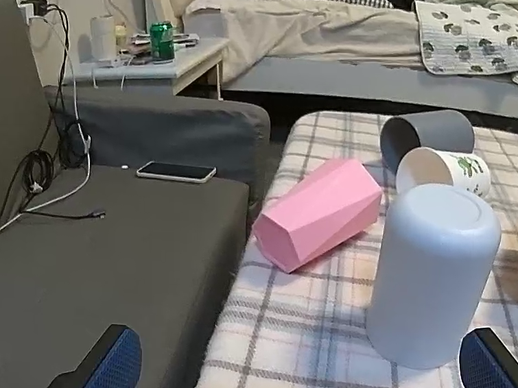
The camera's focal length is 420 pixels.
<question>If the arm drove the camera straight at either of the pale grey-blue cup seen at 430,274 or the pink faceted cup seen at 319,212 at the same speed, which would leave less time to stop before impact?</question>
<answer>the pale grey-blue cup</answer>
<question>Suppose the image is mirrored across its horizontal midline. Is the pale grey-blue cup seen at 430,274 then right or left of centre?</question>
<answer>right</answer>
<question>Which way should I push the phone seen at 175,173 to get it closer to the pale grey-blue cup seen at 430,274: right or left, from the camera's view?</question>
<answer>right</answer>
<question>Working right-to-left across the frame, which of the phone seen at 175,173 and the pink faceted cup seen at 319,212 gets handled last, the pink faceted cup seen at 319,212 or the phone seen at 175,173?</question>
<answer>the phone</answer>
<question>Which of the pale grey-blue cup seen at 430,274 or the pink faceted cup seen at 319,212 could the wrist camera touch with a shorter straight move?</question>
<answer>the pale grey-blue cup</answer>
